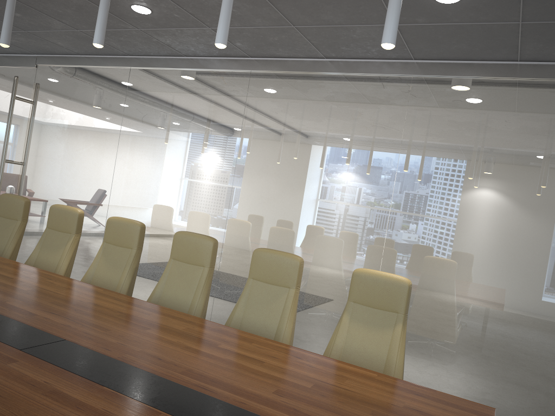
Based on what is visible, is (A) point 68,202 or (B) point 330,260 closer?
(B) point 330,260

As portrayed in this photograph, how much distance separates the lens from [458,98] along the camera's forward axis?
193 inches

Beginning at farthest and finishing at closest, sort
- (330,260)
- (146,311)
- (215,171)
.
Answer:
(215,171) → (330,260) → (146,311)

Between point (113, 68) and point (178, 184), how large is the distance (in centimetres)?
214

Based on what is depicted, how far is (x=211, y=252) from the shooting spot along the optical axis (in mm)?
4004

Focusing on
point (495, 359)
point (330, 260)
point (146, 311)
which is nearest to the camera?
point (146, 311)

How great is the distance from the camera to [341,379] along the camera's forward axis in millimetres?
2567

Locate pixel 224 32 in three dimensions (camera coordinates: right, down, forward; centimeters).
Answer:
(-31, -102, 280)

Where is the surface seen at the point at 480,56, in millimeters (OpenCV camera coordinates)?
(1977, -1476, 4683)

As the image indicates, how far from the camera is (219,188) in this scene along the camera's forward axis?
6.10 metres

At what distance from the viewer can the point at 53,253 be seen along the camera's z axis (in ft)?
15.4

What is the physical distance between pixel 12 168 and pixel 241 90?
437 cm

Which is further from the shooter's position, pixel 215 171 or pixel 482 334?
pixel 215 171

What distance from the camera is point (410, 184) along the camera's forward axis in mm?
5067

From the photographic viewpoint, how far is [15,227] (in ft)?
16.5

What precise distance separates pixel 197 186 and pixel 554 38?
4182mm

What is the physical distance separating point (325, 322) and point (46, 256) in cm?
299

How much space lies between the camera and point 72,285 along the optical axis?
3.69m

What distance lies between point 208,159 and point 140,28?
67.9 inches

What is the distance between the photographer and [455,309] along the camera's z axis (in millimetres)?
4798

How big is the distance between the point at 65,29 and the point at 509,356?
20.6ft

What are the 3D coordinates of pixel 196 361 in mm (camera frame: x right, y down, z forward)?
(-419, 795, 2488)

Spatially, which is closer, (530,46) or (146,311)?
(146,311)
